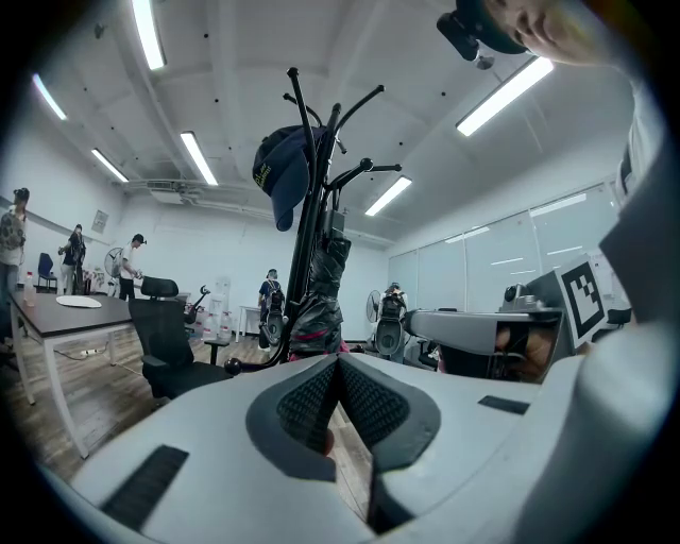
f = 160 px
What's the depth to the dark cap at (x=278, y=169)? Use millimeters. 262 millimeters
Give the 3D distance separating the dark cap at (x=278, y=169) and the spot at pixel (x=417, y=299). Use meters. 3.672 meters
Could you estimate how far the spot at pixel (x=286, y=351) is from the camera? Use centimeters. 25.4 centimeters
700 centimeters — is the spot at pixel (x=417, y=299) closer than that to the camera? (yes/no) yes
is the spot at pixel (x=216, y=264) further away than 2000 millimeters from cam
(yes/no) yes
